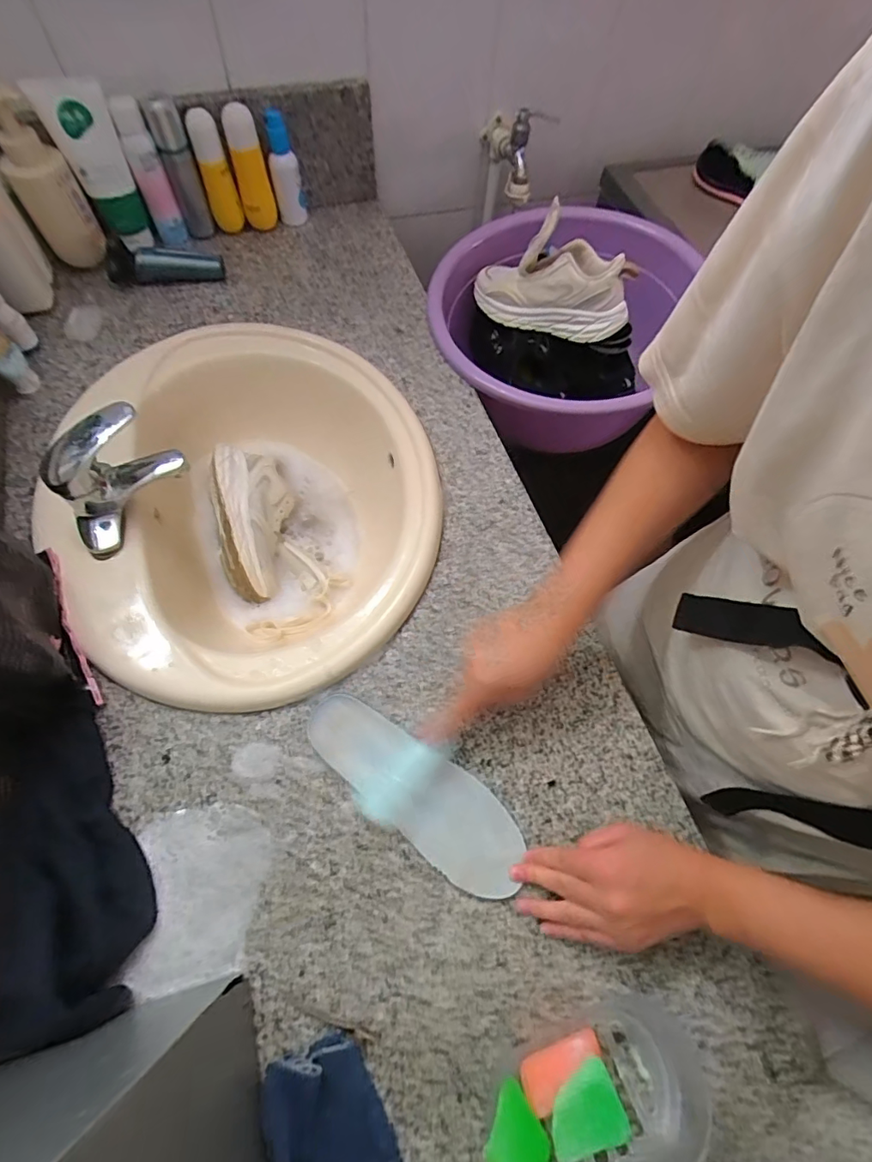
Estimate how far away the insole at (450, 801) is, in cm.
46.5
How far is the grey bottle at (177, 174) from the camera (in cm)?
73.7
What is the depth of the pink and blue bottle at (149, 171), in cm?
72.6
